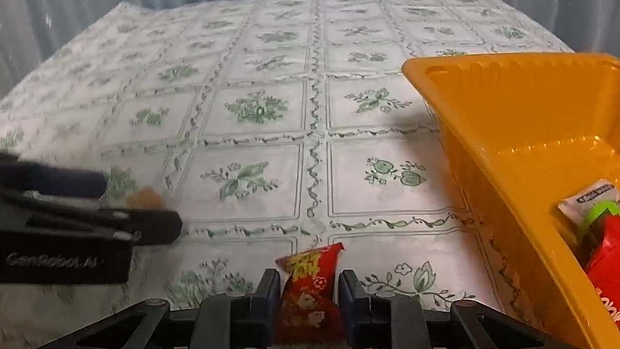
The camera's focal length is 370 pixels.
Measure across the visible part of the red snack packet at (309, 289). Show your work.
Physical size ≈ 3.9 cm
Opposite edges: (309, 343), (310, 249)
Size in pixels = √((310 - 309)² + (343 - 249)²) = 94 px
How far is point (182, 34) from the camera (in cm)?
48.8
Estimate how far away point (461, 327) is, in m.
0.076
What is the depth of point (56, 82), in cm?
42.5
